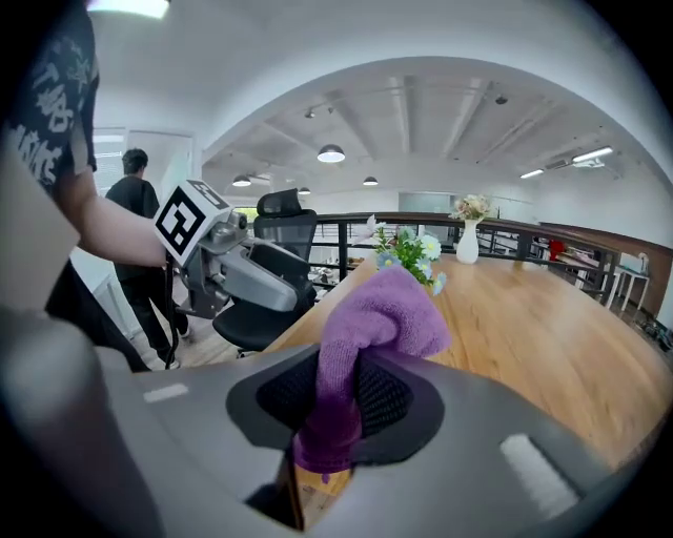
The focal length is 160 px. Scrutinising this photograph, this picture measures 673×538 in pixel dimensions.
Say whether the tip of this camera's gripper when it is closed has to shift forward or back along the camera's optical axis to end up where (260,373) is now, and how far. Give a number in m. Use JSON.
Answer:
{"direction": "back", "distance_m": 0.048}

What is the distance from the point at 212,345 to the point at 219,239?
1.585m

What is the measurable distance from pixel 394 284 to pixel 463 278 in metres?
0.536

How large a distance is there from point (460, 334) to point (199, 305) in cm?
41.1

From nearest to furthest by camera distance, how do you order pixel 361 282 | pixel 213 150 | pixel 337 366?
1. pixel 337 366
2. pixel 361 282
3. pixel 213 150

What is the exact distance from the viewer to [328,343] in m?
0.093

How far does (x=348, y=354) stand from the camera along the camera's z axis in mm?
89

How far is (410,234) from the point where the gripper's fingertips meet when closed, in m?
0.271

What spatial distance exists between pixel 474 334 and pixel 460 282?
0.897ft

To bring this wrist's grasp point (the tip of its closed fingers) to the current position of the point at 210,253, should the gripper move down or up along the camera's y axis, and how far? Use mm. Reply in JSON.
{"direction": "up", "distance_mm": 66}

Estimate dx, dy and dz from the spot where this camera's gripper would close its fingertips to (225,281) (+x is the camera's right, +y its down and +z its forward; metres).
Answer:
(-0.108, -0.039, 0.033)

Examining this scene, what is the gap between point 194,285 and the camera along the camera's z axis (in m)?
0.134

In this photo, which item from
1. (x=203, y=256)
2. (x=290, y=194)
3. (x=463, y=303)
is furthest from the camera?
(x=290, y=194)

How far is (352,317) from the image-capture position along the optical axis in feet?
0.319

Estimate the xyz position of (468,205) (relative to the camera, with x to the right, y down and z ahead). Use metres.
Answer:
(0.547, -0.261, 0.542)

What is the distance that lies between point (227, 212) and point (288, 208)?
34.58 inches

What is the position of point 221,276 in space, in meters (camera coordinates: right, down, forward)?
(-0.121, 0.010, 0.141)

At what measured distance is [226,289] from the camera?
14.1 centimetres

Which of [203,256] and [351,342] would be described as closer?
[351,342]

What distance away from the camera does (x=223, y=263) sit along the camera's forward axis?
13.6 cm

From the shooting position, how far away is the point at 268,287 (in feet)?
0.466

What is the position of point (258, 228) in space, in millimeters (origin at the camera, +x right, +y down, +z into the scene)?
(-590, -278, 1064)

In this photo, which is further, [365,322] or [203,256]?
[203,256]

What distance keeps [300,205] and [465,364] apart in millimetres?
1008

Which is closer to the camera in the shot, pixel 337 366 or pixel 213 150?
pixel 337 366

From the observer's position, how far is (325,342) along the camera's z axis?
9.4cm

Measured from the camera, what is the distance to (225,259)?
0.451 feet
